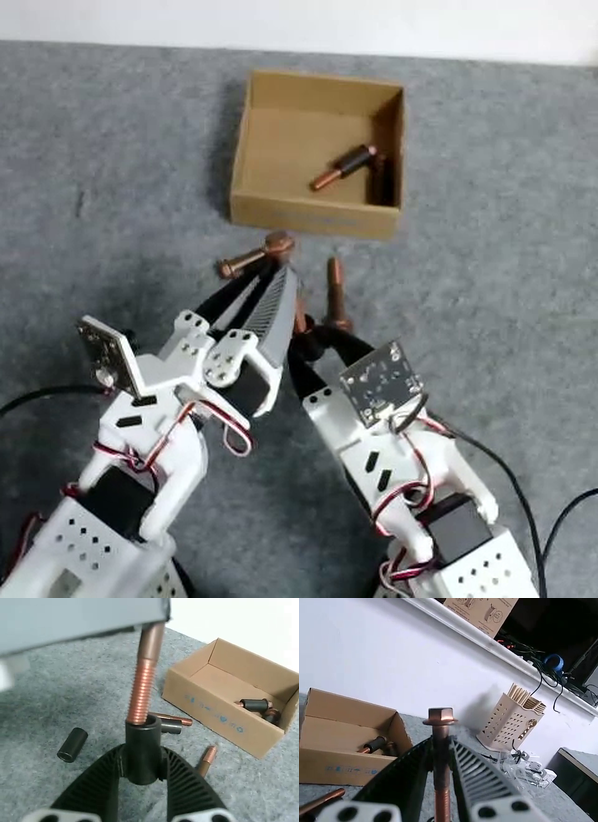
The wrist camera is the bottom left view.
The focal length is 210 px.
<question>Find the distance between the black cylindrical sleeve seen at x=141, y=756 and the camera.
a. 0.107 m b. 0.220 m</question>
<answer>a</answer>
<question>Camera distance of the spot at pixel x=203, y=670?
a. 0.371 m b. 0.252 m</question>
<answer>a</answer>
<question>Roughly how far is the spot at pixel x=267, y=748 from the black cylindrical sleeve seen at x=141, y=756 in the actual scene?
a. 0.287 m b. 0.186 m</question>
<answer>b</answer>
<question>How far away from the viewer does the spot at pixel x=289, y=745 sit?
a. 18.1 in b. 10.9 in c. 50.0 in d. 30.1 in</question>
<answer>b</answer>
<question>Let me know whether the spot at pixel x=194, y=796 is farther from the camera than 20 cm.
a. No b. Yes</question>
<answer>a</answer>
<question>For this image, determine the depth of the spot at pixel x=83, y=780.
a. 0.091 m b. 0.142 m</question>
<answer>a</answer>
